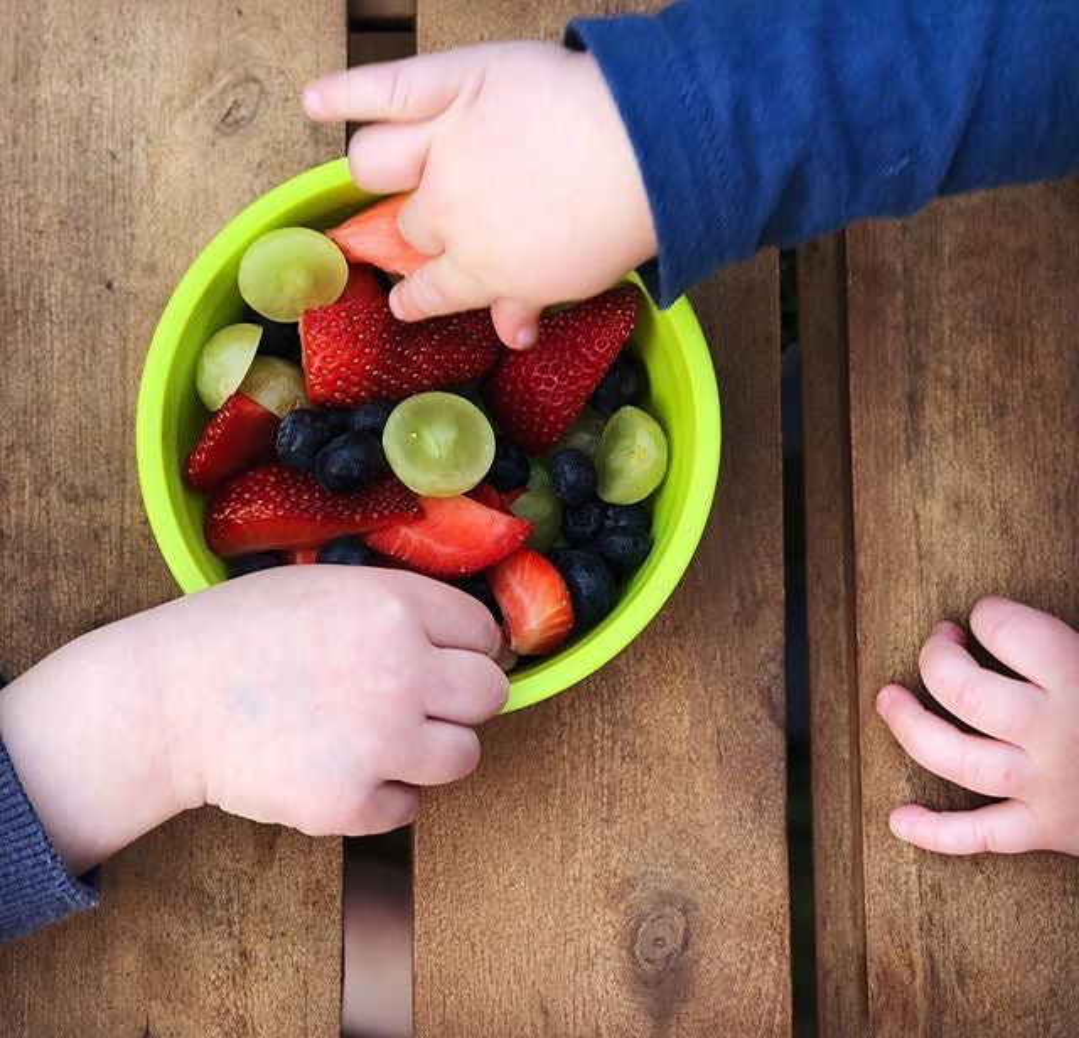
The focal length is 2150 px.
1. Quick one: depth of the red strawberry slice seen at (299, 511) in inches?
About 17.7 inches.
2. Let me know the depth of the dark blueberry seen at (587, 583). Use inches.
About 17.7 inches.
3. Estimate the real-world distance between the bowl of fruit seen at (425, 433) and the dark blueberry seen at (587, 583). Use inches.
About 1.8 inches.
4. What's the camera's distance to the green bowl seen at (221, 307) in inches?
About 18.0 inches.
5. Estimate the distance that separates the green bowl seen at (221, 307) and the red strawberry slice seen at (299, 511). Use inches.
About 1.9 inches.
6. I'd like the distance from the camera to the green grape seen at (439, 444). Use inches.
About 17.3 inches.
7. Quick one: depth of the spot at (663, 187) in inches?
About 16.5 inches.
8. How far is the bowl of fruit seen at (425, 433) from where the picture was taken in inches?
About 17.4 inches.
